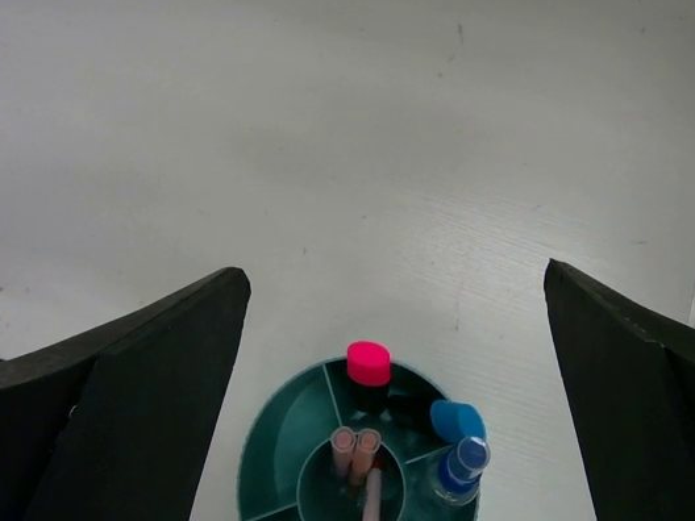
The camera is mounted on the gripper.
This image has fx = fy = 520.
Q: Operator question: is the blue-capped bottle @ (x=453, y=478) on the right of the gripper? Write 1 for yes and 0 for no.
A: 1
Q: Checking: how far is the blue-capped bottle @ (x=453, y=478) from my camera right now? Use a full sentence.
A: From the viewpoint of this photo, the blue-capped bottle @ (x=453, y=478) is 278 millimeters away.
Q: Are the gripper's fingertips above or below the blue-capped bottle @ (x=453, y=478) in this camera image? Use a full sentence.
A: The gripper's fingertips appear above the blue-capped bottle @ (x=453, y=478) in the camera image.
